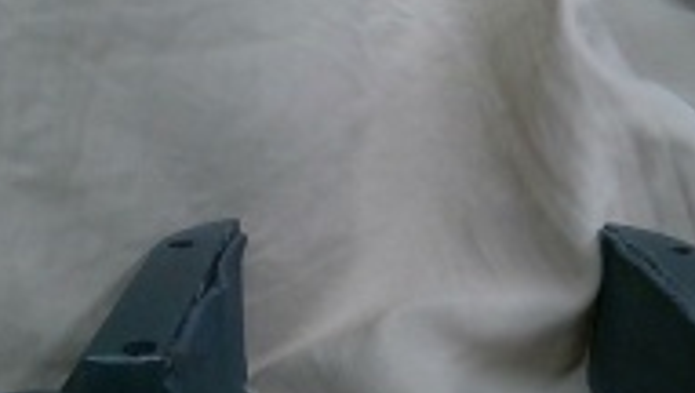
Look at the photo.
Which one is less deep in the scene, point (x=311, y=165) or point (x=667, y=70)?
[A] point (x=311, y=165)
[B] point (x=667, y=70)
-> A
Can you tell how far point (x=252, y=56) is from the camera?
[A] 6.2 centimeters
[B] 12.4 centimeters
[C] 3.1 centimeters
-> B
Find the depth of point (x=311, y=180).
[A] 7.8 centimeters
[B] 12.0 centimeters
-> B
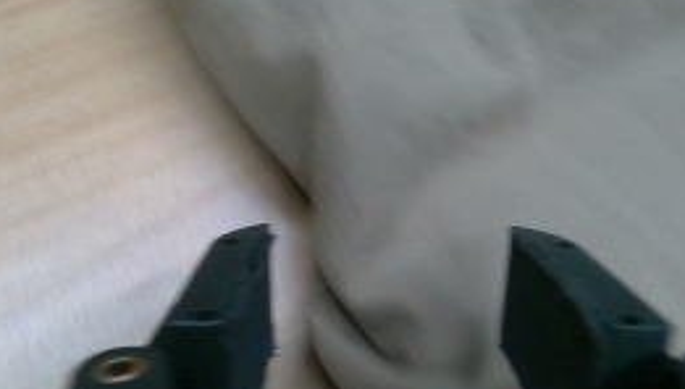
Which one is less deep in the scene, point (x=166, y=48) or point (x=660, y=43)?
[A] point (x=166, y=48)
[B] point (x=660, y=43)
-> A
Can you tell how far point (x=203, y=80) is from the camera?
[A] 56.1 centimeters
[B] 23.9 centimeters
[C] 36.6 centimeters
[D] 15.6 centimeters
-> D
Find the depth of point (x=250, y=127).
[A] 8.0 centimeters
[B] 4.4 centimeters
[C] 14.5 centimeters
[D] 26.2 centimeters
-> C
